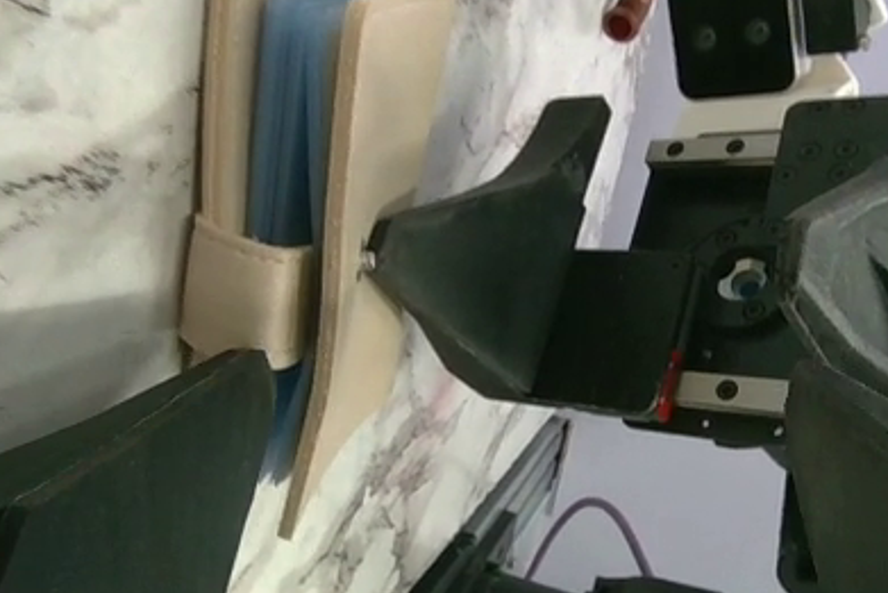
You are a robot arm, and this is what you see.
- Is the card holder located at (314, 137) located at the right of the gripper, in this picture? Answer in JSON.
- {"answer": false}
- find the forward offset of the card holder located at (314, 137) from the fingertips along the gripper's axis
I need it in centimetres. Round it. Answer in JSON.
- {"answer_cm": 3}
